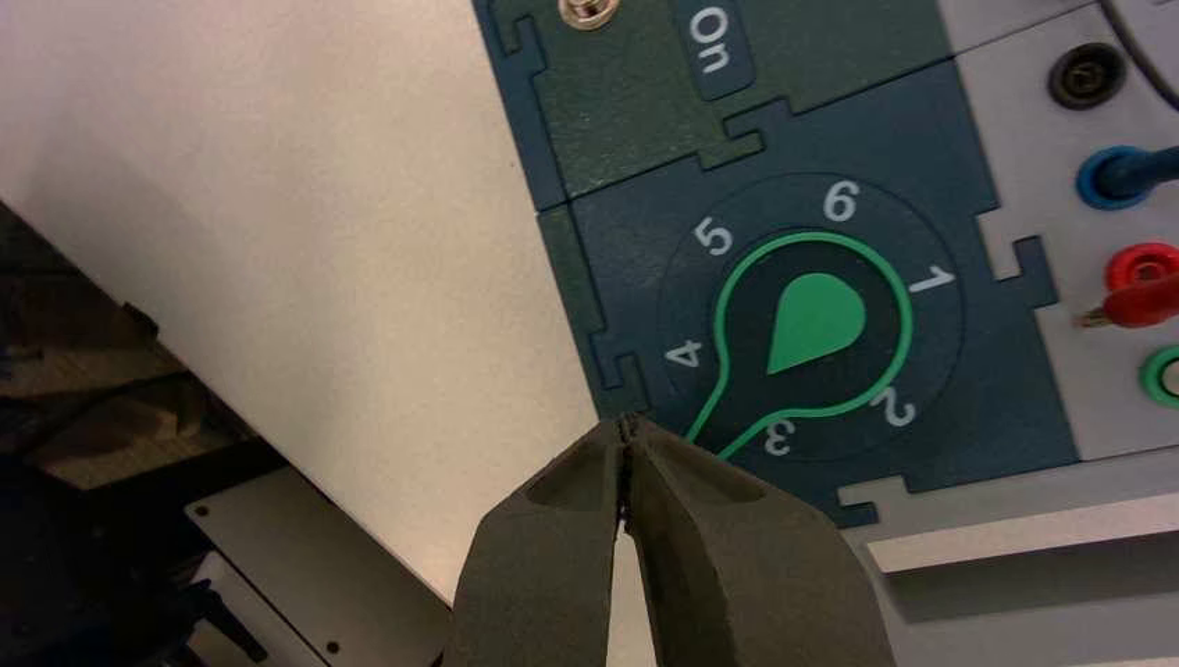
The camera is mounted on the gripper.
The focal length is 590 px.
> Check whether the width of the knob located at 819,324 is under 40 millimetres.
yes
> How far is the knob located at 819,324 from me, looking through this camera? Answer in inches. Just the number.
5.2
